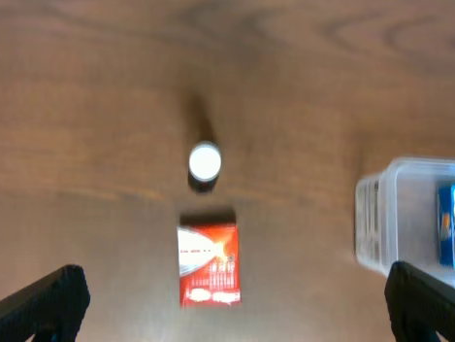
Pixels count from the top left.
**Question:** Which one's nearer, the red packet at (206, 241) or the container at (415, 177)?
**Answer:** I'd say the red packet.

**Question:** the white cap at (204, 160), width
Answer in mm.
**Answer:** About 29 millimeters, judging by the image.

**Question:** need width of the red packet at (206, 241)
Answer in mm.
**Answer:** About 65 millimeters.

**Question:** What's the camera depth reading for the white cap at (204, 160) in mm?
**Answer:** The white cap at (204, 160) sits about 291 millimeters away.

